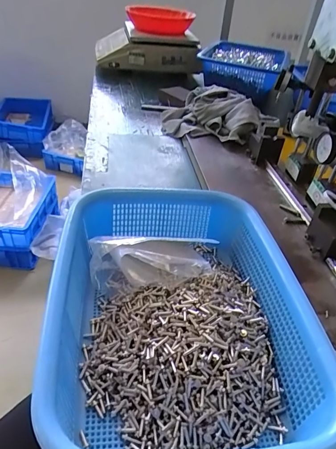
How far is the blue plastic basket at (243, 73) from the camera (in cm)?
100.0
